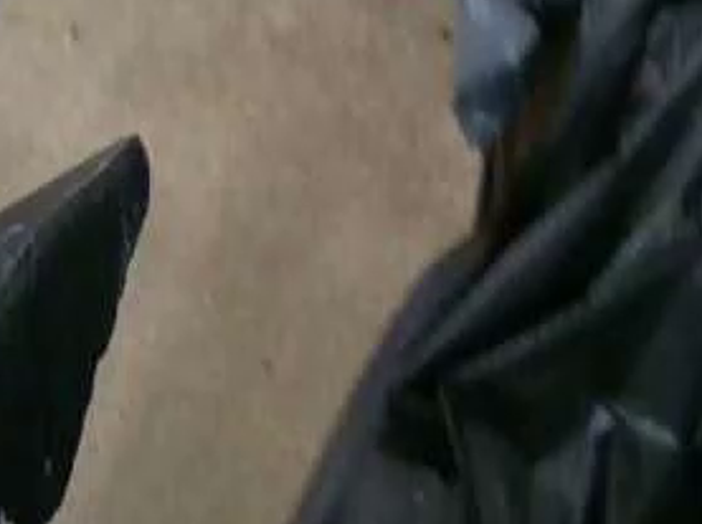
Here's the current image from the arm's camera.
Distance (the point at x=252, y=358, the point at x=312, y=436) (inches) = 2
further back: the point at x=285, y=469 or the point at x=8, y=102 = point at x=8, y=102
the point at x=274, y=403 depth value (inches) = 20
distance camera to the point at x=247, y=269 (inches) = 21
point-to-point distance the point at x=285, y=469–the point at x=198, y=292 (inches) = 4
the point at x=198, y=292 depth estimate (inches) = 21
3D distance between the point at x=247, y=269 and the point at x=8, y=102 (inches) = 8
